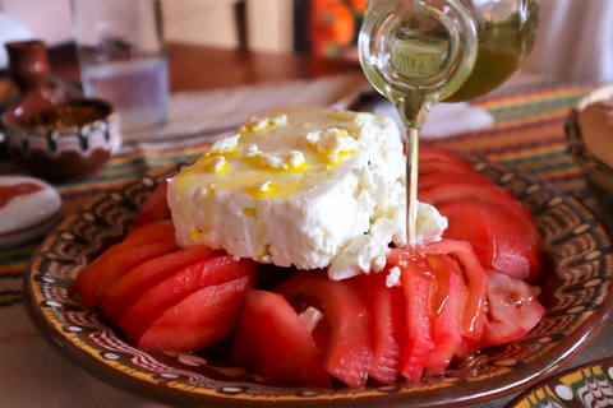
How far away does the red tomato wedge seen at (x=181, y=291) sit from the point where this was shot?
39.7 centimeters

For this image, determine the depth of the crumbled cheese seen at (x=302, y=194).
38.4 centimeters

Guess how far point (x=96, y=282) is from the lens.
42.1 centimeters

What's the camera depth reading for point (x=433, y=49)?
37.4 centimeters

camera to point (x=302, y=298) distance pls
39.5 centimeters

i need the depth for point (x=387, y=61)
37.3 centimeters

